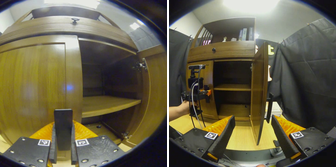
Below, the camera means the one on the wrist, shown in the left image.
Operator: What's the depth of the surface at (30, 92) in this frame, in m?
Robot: 0.114 m
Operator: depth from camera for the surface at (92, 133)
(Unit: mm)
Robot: 84 mm
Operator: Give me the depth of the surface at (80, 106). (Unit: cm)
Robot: 14.0 cm
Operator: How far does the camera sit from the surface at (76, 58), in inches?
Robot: 5.8 in
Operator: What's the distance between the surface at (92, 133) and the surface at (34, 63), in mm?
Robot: 176 mm
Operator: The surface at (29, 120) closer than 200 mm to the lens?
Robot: yes
